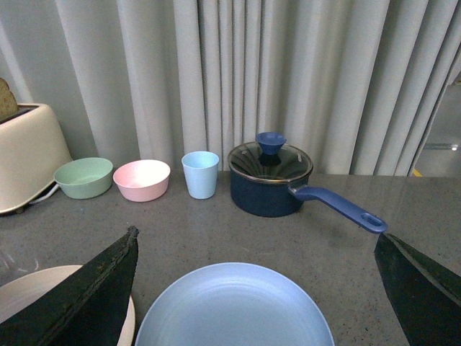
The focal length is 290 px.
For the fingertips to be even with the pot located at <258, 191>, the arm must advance 37 cm.
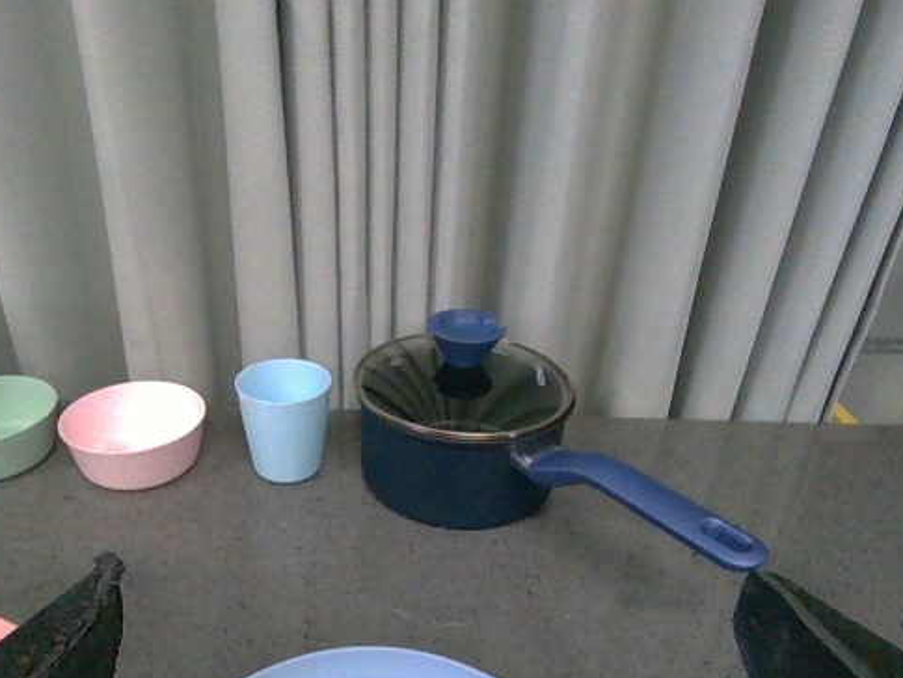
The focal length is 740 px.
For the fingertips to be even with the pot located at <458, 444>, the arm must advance 36 cm.
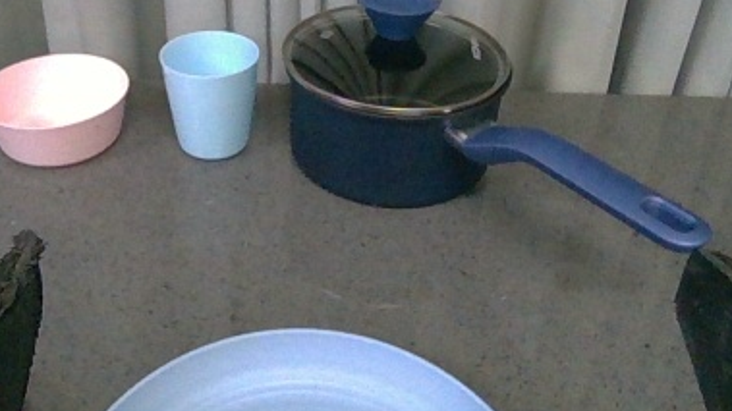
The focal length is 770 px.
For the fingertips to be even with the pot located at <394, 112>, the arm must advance 36 cm.
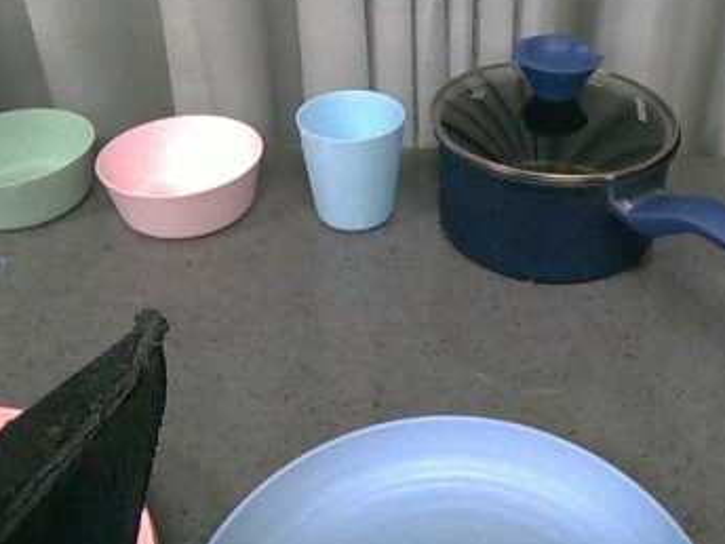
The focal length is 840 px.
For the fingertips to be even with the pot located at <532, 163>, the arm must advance 39 cm.
